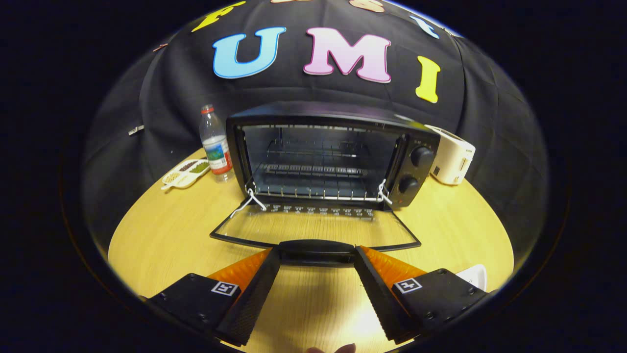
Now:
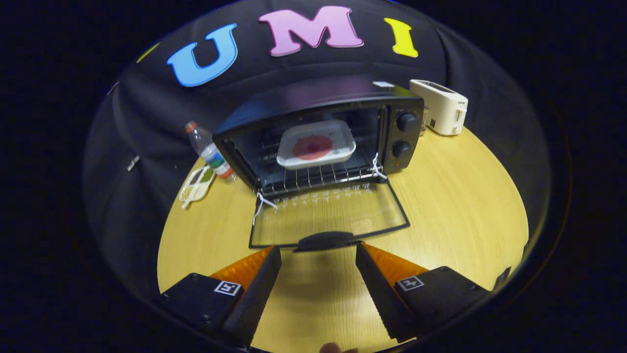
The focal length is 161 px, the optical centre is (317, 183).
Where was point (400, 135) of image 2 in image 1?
[412, 169]
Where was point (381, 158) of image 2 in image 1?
[388, 185]
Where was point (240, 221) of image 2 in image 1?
[216, 221]
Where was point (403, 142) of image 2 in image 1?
[412, 178]
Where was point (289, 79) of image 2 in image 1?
[312, 100]
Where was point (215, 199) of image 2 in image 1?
[199, 193]
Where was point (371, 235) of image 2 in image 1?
hidden
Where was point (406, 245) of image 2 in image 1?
hidden
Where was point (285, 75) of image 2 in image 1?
[310, 95]
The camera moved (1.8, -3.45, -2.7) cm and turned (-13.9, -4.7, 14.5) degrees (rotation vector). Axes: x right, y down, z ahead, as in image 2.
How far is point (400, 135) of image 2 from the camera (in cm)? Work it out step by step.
In image 1: (412, 169)
Lens distortion: too large to triangulate
Estimated depth: about 23.3 cm
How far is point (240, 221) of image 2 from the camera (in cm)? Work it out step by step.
In image 1: (216, 221)
Lens distortion: too large to triangulate
Estimated depth: about 32.1 cm
